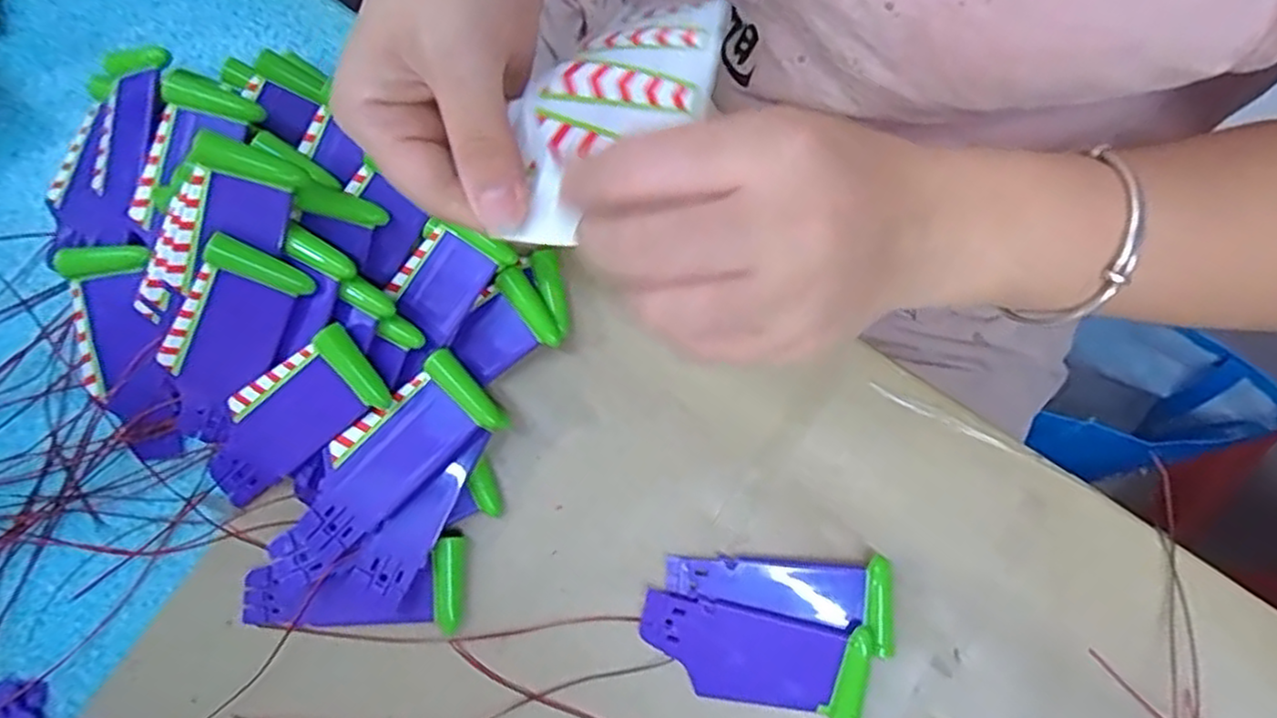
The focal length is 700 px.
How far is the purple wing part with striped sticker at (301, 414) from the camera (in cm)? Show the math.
Edge pixels: (210, 473), (369, 361)
True size ≈ 7.9 cm
Size in pixels = √((369 - 210)² + (473 - 361)²) = 194 px
Distance from the camera = focal length × true size / size in pixels = 700 × 7.9 / 194 = 28.5 cm
